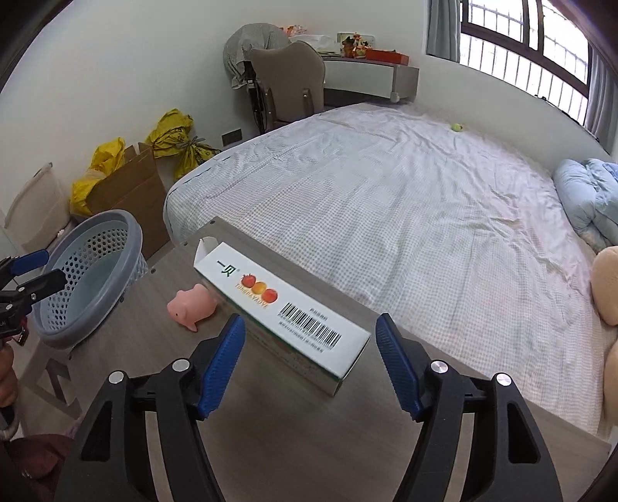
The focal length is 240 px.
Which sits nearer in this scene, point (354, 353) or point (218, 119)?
point (354, 353)

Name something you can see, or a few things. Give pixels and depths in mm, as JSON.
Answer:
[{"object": "pink pig toy", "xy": [191, 307], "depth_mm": 192}, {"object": "grey table", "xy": [294, 433], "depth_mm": 150}]

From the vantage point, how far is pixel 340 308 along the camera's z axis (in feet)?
0.720

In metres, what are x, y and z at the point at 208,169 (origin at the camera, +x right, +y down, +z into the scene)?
(-0.298, -0.278, 0.616)

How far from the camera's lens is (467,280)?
13.46 inches

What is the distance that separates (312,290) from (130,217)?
315mm

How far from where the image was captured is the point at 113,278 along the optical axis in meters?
0.220

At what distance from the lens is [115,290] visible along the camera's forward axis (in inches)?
8.67

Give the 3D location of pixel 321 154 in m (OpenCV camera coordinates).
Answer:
(0.034, -0.309, 0.625)

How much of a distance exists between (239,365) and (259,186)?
1.422 ft

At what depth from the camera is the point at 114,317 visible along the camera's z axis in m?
0.212

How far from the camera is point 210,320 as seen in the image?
0.703 ft

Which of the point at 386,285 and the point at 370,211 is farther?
the point at 370,211

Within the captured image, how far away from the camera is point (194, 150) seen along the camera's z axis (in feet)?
3.692

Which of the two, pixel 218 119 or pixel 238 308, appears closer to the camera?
pixel 238 308

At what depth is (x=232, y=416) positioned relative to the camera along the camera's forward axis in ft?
0.516

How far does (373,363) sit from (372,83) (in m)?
1.285

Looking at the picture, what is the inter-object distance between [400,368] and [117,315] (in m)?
0.302
